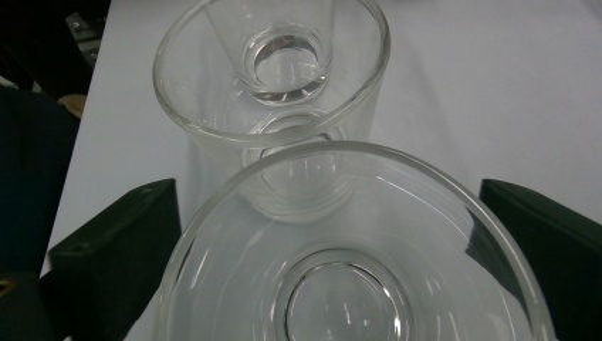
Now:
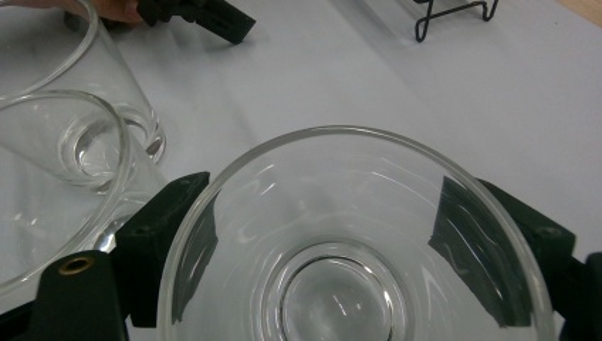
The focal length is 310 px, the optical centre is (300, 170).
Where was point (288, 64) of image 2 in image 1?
[481, 18]
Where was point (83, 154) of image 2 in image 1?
[262, 63]
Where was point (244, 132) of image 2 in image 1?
[421, 80]
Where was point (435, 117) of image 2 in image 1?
out of view
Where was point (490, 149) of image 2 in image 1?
out of view
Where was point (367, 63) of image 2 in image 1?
[586, 31]
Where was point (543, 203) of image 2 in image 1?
out of view
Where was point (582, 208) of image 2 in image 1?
out of view
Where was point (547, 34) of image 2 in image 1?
out of view
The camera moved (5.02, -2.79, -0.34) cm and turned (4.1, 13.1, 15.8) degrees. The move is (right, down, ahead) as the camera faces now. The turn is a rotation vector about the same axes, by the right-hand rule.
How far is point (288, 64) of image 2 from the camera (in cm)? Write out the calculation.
Match in image 1: (481, 18)
Lens distortion: small
Without the rotation = (481, 18) rotated by (-4.1, -13.1, -15.8) degrees = (354, 26)
Parallax in x = 354 - 288 = 66 px
Pixels from centre = 354 - 300 = 54 px
Depth = (focal length * move right - pixels from centre * move ahead) / parallax = (310 * 5.02 - 54 * (-0.34)) / 66 = (1556.2 - (-18.36)) / 66 = 1574.56 / 66 = 23.9 cm
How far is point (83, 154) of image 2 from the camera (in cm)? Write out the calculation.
Match in image 1: (262, 63)
Lens distortion: small
Without the rotation = (262, 63) rotated by (-4.1, -13.1, -15.8) degrees = (162, 106)
Parallax in x = 162 - 83 = 79 px
Pixels from centre = 162 - 300 = -138 px
Depth = (focal length * move right - pixels from centre * move ahead) / parallax = (310 * 5.02 - (-138) * (-0.34)) / 79 = (1556.2 - 46.92) / 79 = 1509.28 / 79 = 19.1 cm
